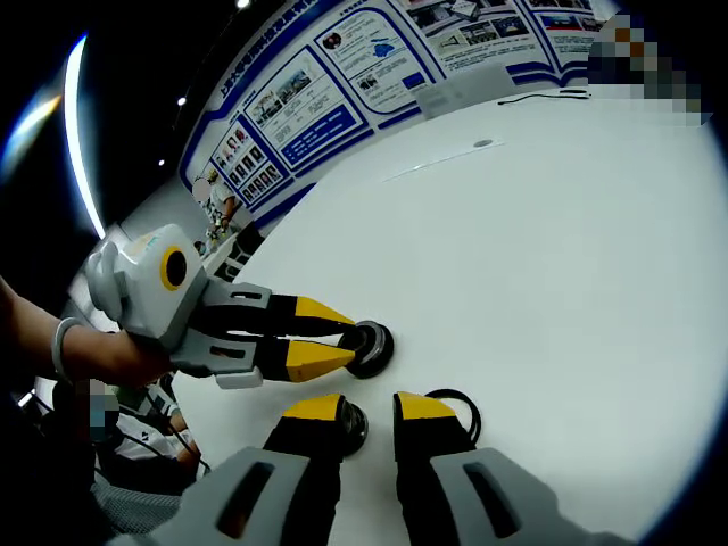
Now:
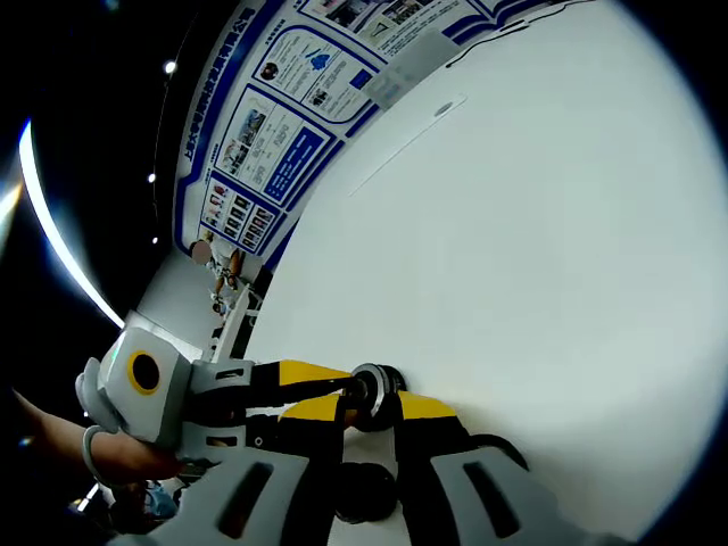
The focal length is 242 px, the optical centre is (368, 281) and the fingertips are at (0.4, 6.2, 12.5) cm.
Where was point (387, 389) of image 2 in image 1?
[382, 346]
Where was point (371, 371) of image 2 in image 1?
[373, 327]
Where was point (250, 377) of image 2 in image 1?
[267, 302]
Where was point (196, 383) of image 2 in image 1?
[208, 296]
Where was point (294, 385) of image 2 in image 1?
[307, 317]
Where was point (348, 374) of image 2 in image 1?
[353, 323]
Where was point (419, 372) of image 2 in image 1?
[408, 344]
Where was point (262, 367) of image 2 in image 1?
[279, 297]
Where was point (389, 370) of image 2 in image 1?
[387, 332]
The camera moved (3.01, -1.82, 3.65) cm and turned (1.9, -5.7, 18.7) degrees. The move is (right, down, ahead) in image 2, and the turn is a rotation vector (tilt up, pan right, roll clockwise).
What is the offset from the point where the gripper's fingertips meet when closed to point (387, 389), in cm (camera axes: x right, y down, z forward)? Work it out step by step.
Match in image 1: (382, 346)
Lens distortion: too large to triangulate
Estimated depth ≈ 12.6 cm
Right of the camera ≈ 1.1 cm
Down from the camera ≈ 6.1 cm
From the fingertips = (right, down, depth) − fingertips = (1.1, 6.1, 12.6) − (0.4, 6.2, 12.5) = (0.7, -0.1, 0.1) cm
Between the fingers? yes
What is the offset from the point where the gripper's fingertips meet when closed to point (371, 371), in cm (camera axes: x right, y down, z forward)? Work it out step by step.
Match in image 1: (373, 327)
Lens distortion: small
With the camera's turn undone = (373, 327) rotated by (-1.9, 5.7, -18.7) degrees = (413, 328)
Disparity in y = 328 − 371 = -43 px
Pixels from centre = 328 − 281 = 47 px
Depth = (focal length × move down − pixels from centre × move ahead) ÷ disparity = (242 × (-1.82) − 47 × 3.65) ÷ (-43) = (-440.44 − 171.55) ÷ (-43) = -611.99 ÷ (-43) = 14.2 cm
Right of the camera ≈ 0.2 cm
Down from the camera ≈ 5.5 cm
From the fingertips = (right, down, depth) − fingertips = (0.2, 5.5, 14.2) − (0.4, 6.2, 12.5) = (-0.2, -0.7, 1.7) cm
Between the fingers? no
